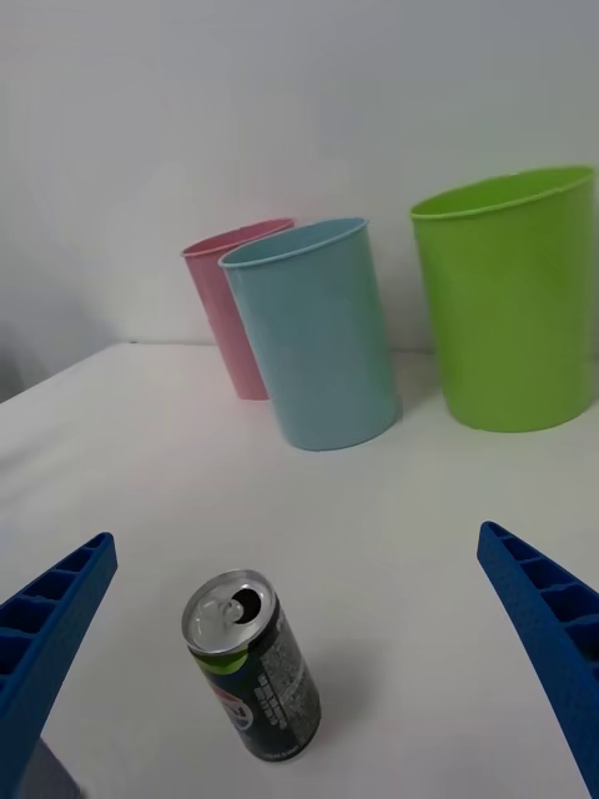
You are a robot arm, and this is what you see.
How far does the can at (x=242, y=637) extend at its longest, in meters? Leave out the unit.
0.112
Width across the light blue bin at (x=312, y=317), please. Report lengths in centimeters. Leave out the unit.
14.1
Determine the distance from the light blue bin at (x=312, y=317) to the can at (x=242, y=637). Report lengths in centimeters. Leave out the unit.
31.0
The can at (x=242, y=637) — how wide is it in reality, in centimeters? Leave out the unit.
4.9
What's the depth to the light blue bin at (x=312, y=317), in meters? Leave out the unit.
0.475
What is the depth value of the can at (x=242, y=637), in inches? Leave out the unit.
9.5
